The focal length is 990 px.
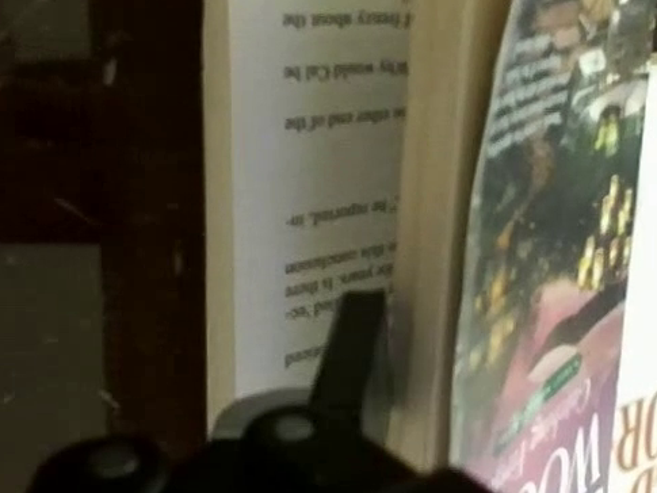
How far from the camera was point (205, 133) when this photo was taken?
196 mm

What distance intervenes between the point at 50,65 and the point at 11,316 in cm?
4.4

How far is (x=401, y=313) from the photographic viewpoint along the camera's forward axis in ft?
0.549

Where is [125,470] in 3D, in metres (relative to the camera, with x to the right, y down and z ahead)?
(-0.021, 0.023, 0.109)

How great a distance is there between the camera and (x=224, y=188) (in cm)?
19.9

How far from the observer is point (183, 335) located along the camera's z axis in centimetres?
20.5

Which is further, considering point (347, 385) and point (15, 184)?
point (15, 184)

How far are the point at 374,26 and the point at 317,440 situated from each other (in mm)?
114

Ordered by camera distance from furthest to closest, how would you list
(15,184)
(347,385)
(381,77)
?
(381,77)
(15,184)
(347,385)

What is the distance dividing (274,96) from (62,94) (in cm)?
4.0

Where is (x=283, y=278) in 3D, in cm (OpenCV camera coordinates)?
(-0.9, 0.6, 21.1)

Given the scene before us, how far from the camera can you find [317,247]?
213 mm

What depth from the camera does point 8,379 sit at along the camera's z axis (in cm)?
18.8

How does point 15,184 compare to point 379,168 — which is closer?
point 15,184

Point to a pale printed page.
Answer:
(335, 165)

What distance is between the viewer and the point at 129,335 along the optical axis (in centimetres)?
19.8

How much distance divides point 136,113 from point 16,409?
0.057 metres

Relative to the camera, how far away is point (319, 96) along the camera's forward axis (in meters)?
0.204
